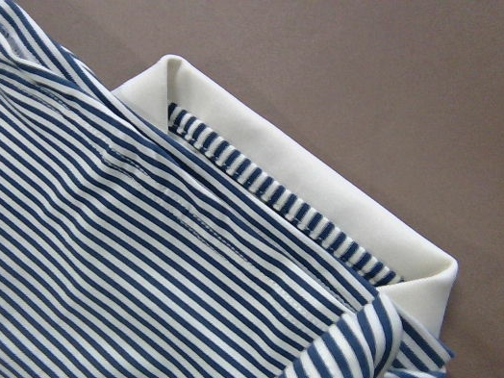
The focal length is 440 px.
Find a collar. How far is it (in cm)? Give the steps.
Position in the image: (428, 269)
Edge pixels: (143, 72), (447, 299)
Size in the image = sqrt((447 - 143)^2 + (299 - 72)^2) = 379 px
True size: about 17.1 cm
Depth = focal length * true size / size in the image = 440 * 17.1 / 379 = 19.9 cm
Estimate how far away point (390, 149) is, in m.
0.199
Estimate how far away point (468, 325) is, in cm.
19.3
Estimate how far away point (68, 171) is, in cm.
22.1
